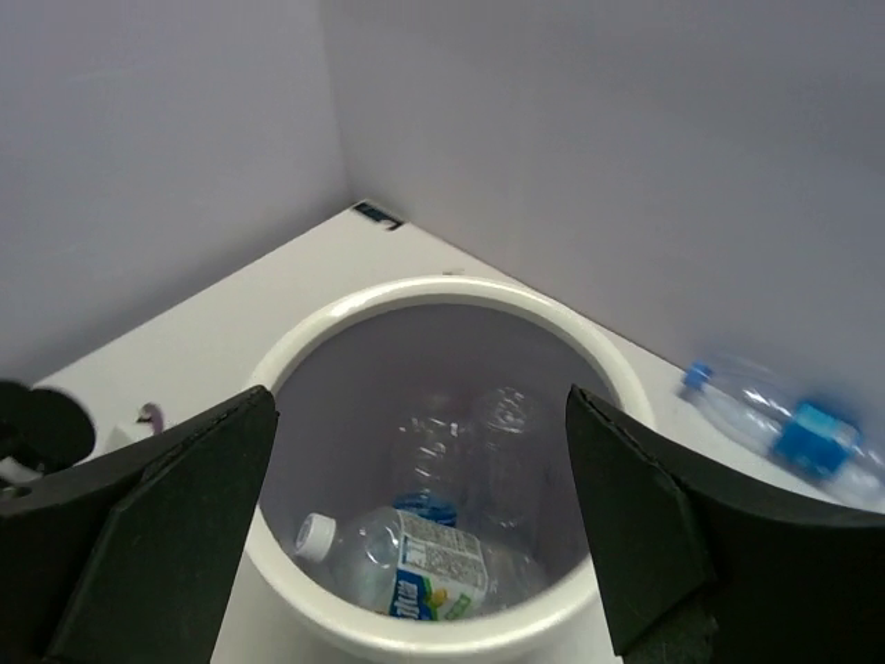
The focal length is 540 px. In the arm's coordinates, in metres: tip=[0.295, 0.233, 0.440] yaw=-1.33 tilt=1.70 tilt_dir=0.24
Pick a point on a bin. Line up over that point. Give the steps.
Bin: pixel (339, 374)
Going straight down, the gripper lands at: (440, 613)
Offset right in the image ≈ -0.078 m
Offset up in the image ≈ 0.179 m
Image right, in the arm's axes = (cos(yaw), sin(yaw)) = (cos(-1.33), sin(-1.33)) = (0.238, -0.971)
Image up, in the arm's axes = (-sin(yaw), cos(yaw)) = (0.971, 0.238)
Move = offset right × image right + offset up × image up = -0.078 × (0.238, -0.971) + 0.179 × (0.971, 0.238) = (0.155, 0.118) m
Target = tip + move = (0.295, 0.233) + (0.155, 0.118) = (0.450, 0.351) m
Length of the move = √(0.155² + 0.118²) = 0.195 m
Lined up before moving (within 0.02 m)? 0.195 ≥ 0.02, so no
